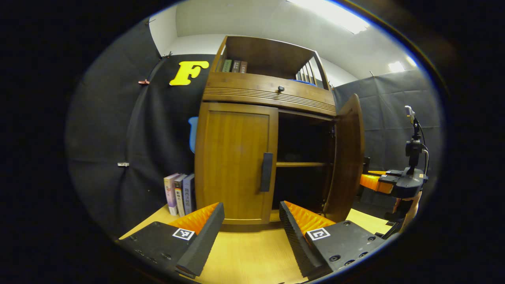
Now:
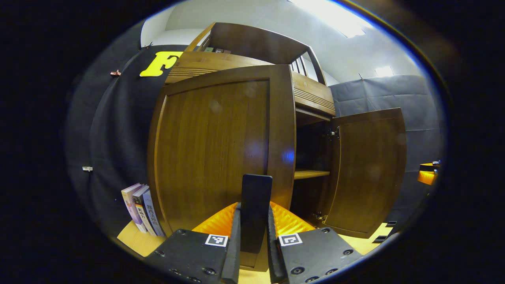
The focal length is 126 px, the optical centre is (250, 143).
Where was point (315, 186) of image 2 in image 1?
[321, 176]
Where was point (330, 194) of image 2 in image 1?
[332, 183]
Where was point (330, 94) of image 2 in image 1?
[331, 97]
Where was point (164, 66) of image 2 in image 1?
[190, 75]
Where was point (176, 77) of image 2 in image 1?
[211, 95]
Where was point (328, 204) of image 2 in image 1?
[330, 192]
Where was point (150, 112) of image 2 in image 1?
[185, 116]
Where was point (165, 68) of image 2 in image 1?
[192, 78]
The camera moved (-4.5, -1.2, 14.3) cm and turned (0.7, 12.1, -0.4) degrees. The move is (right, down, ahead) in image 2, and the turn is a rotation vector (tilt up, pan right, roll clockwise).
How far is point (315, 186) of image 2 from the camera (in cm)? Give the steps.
Same point in image 1: (321, 176)
Lens distortion: too large to triangulate
Depth by eye ≈ 45.6 cm
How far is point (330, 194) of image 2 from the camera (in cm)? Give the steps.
Same point in image 1: (332, 183)
Lens distortion: too large to triangulate
Depth by eye ≈ 37.2 cm
